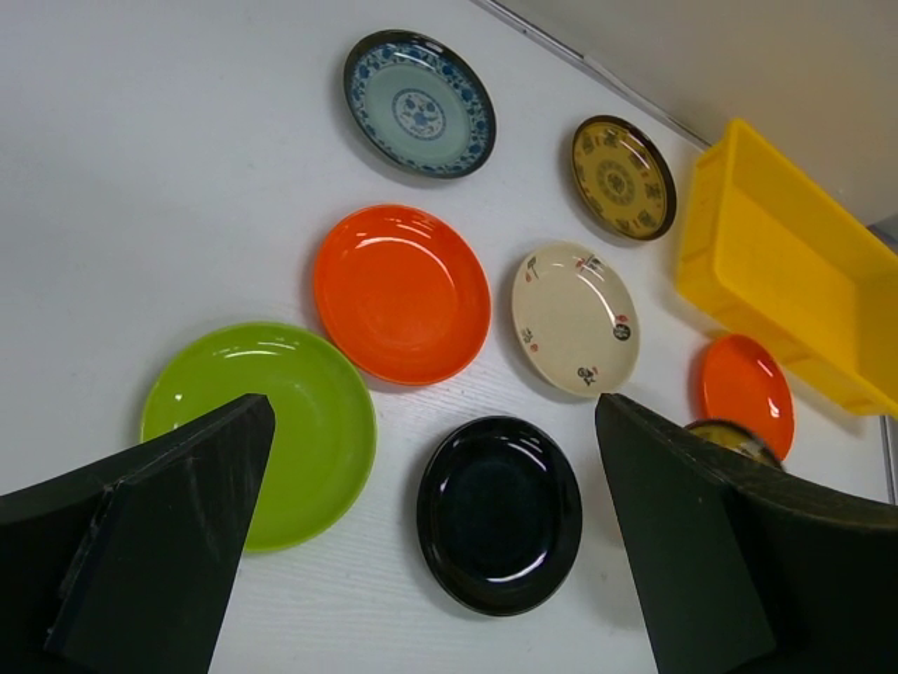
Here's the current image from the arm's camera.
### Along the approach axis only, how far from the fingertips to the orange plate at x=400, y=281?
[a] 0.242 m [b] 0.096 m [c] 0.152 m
a

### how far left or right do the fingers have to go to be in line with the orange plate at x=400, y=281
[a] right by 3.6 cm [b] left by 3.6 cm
b

